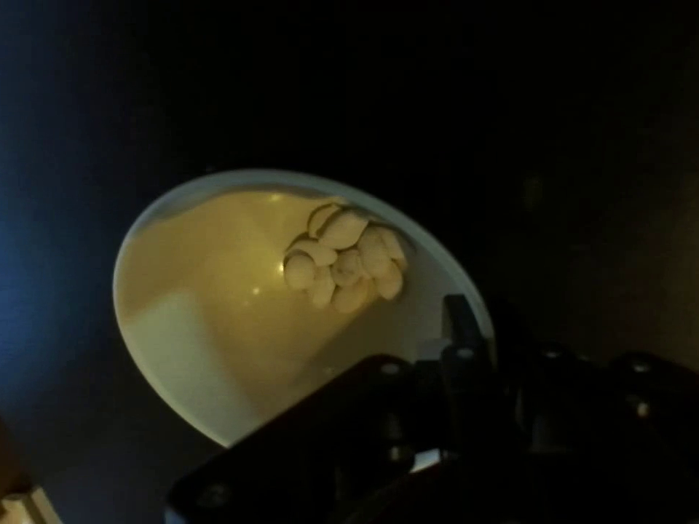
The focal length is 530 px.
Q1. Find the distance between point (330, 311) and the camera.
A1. 0.212 meters

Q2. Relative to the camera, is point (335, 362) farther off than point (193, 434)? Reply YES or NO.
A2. NO

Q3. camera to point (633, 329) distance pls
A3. 0.217 meters

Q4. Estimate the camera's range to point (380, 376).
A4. 0.115 meters

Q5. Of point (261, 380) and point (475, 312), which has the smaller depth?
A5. point (475, 312)

